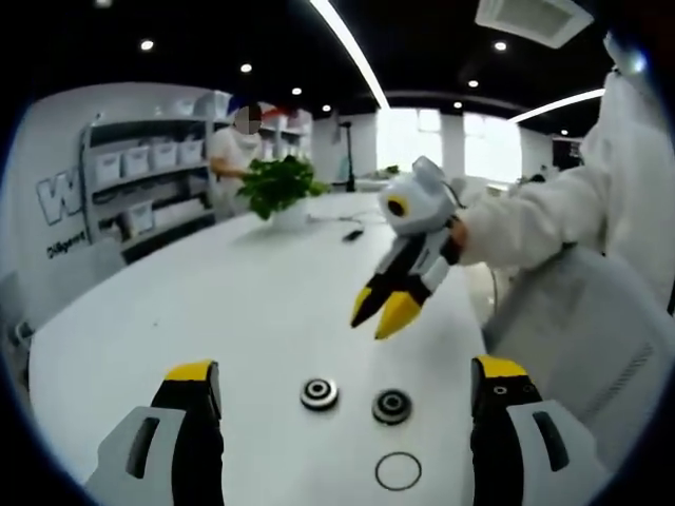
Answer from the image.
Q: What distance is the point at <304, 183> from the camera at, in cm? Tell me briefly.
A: It's 79 cm away.
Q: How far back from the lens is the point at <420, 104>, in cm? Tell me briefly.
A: The point at <420, 104> sits about 420 cm away.
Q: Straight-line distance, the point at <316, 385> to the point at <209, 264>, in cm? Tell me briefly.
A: Best guess: 55 cm.
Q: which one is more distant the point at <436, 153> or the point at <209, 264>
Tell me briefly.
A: The point at <436, 153>.
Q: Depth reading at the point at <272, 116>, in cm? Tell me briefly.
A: It's 304 cm away.
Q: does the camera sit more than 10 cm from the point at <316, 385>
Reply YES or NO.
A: YES
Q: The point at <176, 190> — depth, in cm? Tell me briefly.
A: About 212 cm.
